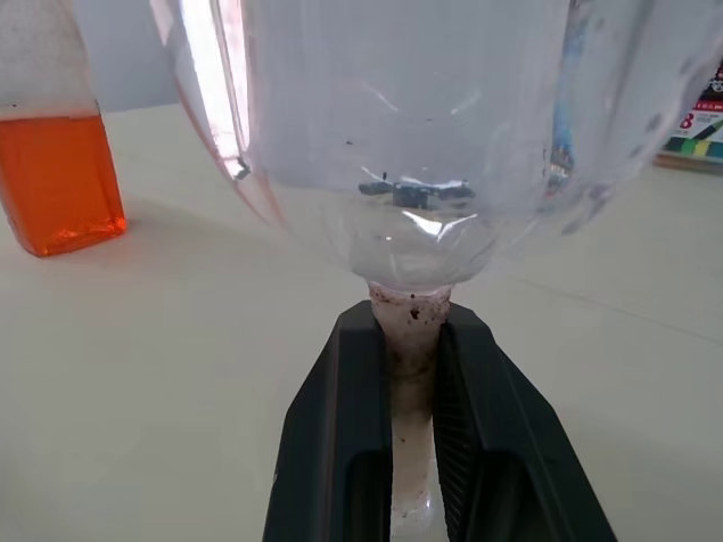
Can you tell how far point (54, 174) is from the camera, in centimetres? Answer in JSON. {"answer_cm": 23.0}
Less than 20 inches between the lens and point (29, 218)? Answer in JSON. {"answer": true}
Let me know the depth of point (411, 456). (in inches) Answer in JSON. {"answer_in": 3.4}
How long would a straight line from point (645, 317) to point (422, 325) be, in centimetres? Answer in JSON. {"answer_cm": 17.4}
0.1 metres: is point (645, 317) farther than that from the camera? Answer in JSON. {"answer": true}
